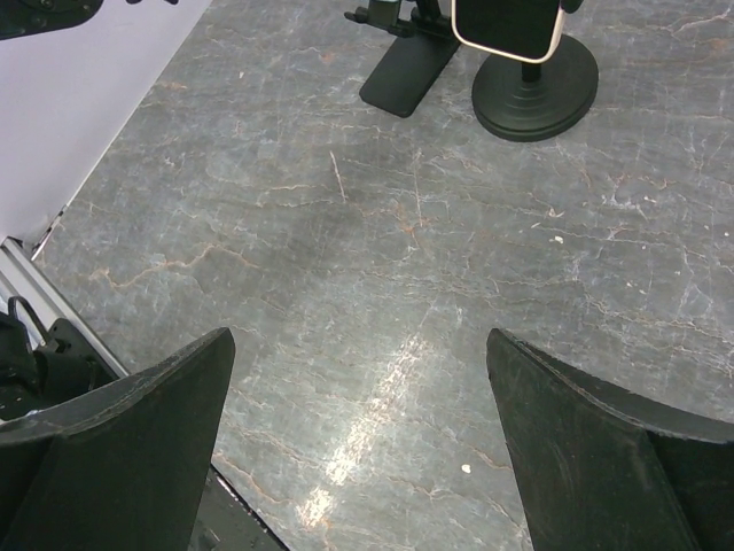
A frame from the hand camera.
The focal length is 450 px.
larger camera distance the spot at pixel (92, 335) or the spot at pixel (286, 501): the spot at pixel (92, 335)
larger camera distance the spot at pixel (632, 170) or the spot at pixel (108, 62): the spot at pixel (108, 62)
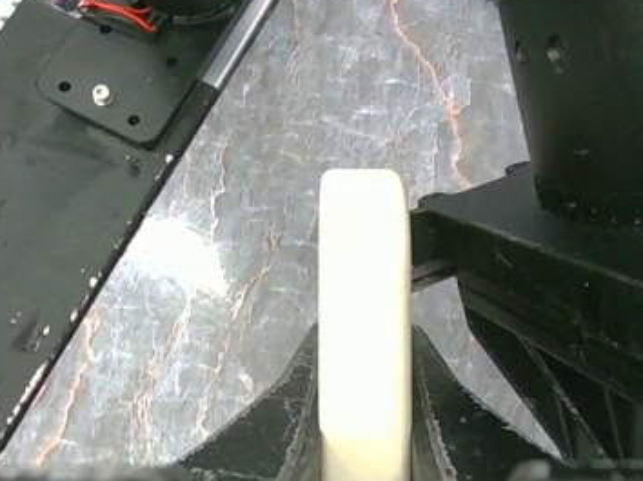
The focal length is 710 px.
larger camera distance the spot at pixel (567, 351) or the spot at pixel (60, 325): the spot at pixel (60, 325)
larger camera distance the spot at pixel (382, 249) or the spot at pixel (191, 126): the spot at pixel (191, 126)
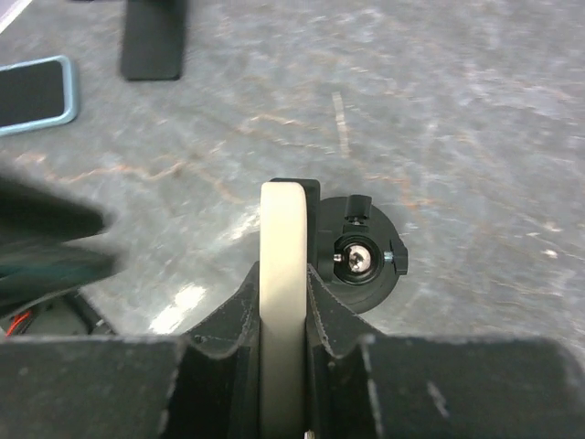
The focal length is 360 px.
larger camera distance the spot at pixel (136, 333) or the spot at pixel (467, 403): the spot at pixel (136, 333)
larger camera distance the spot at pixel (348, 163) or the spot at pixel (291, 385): the spot at pixel (348, 163)
